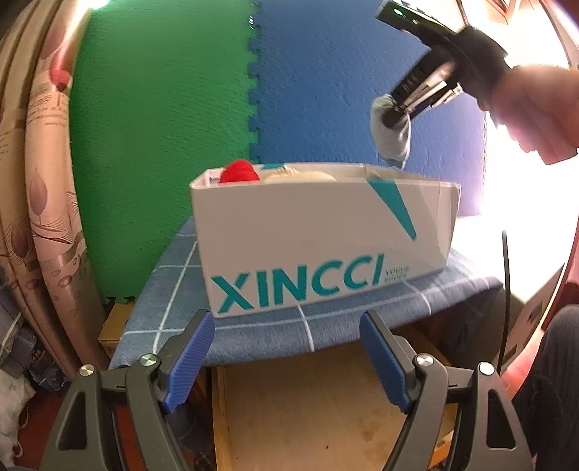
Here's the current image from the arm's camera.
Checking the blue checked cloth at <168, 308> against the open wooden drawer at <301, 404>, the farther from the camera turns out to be the open wooden drawer.
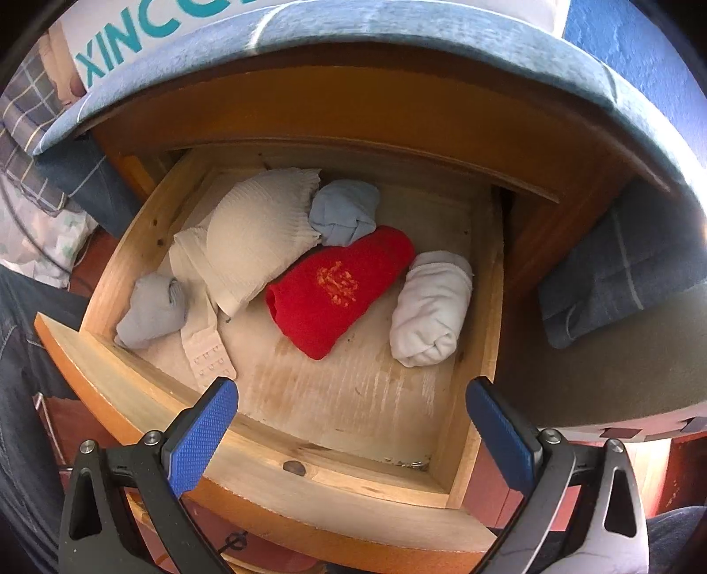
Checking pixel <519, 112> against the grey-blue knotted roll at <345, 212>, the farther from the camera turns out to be the grey-blue knotted roll at <345, 212>.
